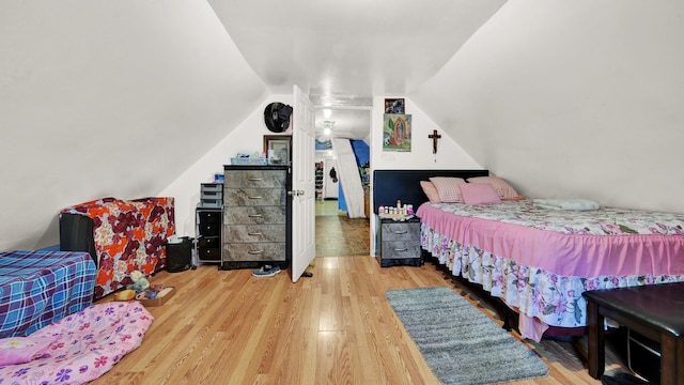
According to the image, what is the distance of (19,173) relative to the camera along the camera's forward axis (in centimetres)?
185

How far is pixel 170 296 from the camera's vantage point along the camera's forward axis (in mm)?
2510

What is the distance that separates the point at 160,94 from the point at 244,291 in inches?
74.3

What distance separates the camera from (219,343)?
1.81 m

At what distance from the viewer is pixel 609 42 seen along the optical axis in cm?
174

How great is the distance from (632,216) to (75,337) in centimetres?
398

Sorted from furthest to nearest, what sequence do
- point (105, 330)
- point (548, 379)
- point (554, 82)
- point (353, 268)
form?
point (353, 268), point (554, 82), point (105, 330), point (548, 379)

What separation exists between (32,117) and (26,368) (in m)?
1.39

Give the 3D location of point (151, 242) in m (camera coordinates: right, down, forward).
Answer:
(-2.14, 0.56, 3.09)

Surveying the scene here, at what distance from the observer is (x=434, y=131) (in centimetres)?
391

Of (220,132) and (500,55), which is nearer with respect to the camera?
(500,55)

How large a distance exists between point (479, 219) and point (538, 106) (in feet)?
4.04

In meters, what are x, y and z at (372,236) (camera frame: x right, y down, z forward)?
(0.43, 0.62, 3.87)

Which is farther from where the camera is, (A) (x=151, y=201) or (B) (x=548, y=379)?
(A) (x=151, y=201)

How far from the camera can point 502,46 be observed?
7.36 ft

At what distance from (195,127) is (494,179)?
12.2 ft

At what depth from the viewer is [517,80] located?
2.45 meters

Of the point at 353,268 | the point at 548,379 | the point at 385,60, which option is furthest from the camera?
the point at 353,268

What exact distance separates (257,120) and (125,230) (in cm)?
198

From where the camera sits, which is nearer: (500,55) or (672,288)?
(672,288)

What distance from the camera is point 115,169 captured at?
2627mm

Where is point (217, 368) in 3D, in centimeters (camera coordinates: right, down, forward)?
(-71, 101, 158)

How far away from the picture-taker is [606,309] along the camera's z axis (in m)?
1.42
